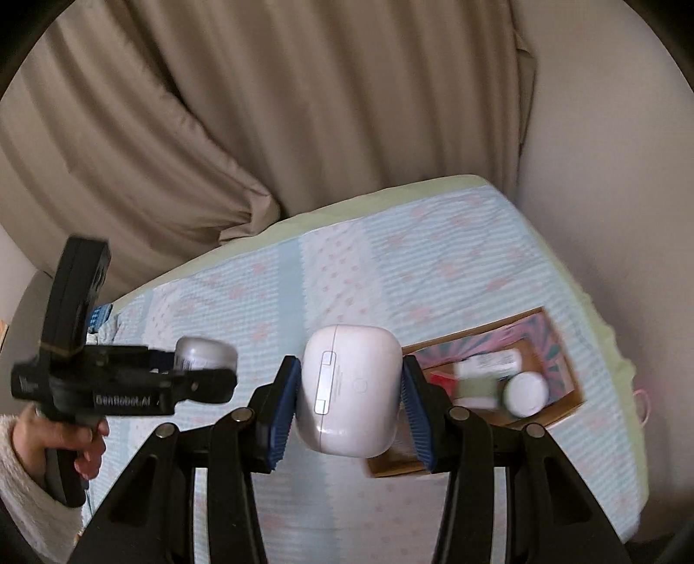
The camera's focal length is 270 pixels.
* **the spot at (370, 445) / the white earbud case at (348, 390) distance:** 2.3 cm
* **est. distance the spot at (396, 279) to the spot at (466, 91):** 60.1 cm
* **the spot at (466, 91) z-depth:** 53.5 cm
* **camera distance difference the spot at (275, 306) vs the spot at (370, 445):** 50.2 cm
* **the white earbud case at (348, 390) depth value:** 9.3 cm
